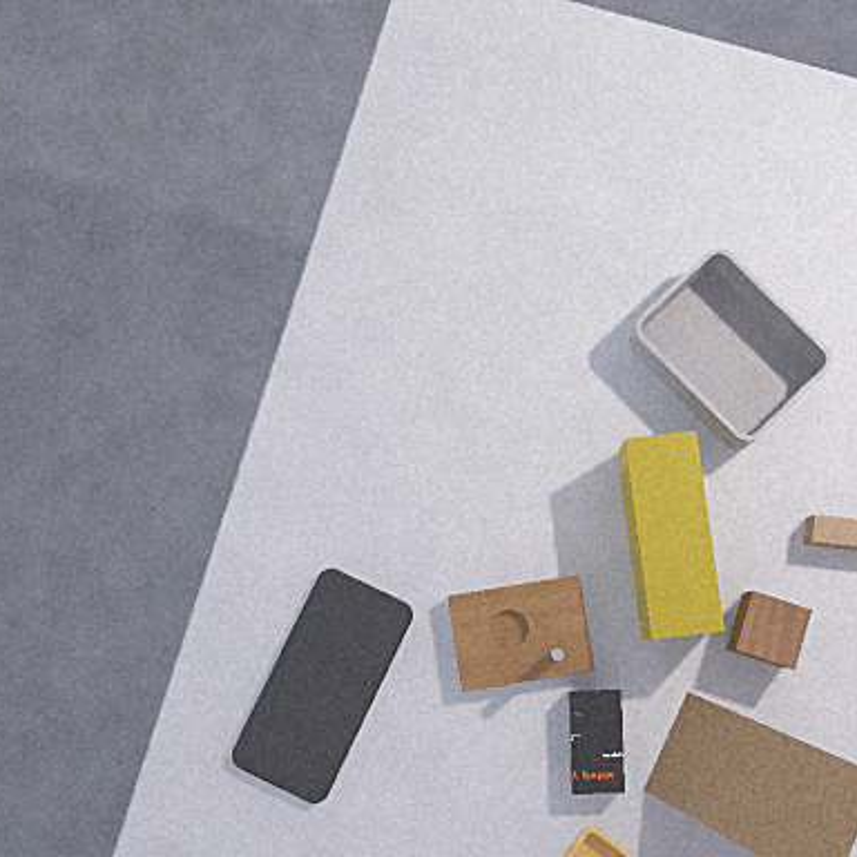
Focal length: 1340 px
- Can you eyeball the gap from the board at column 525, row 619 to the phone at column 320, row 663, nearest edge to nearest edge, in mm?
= 25
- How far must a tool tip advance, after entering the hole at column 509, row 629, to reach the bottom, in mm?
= 6
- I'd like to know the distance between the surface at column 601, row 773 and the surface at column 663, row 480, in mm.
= 194
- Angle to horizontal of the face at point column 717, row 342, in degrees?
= 0
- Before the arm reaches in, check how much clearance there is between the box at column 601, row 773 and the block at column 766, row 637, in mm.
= 77
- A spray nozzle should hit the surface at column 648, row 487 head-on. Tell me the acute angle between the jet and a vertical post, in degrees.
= 0
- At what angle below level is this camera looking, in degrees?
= 80
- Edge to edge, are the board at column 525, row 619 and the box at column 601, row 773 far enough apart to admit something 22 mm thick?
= no
